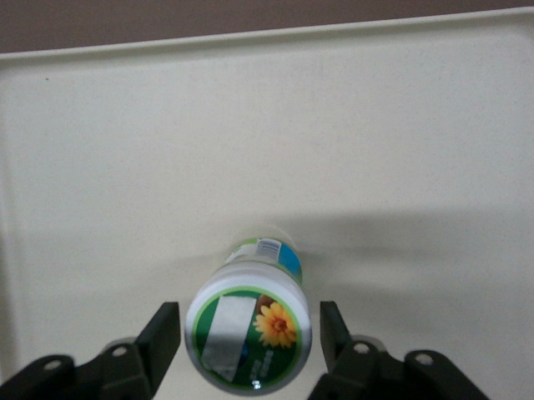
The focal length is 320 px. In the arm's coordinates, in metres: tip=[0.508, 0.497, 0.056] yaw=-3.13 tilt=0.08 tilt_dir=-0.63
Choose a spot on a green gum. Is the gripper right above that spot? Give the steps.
Green gum: at (251, 330)
Going straight down, the gripper lands at: (250, 310)
Error right in the picture ~ 0.003 m
Error up in the picture ~ 0.000 m
Picture right, in the arm's axes = (cos(yaw), sin(yaw)) = (cos(-3.13), sin(-3.13)) = (-1.000, -0.012)
Picture up, in the arm's axes = (-sin(yaw), cos(yaw)) = (0.012, -1.000)
Move = error right * picture right + error up * picture up = 0.003 * (-1.000, -0.012) + 0.000 * (0.012, -1.000) = (-0.003, 0.000) m
New position = tip + move = (0.508, 0.497) + (-0.003, 0.000) = (0.505, 0.497) m
Length of the move = sqrt((-0.003)**2 + 0.000**2) = 0.003 m
Lined up (within 0.02 m)? 0.003 < 0.02, so yes
